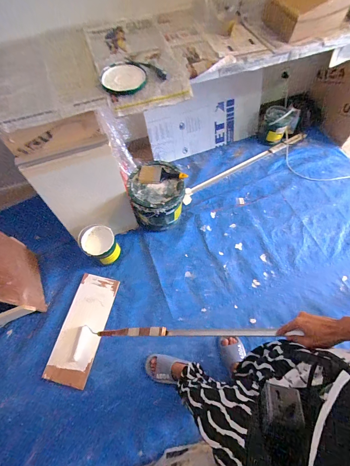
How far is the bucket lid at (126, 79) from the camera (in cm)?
89.0
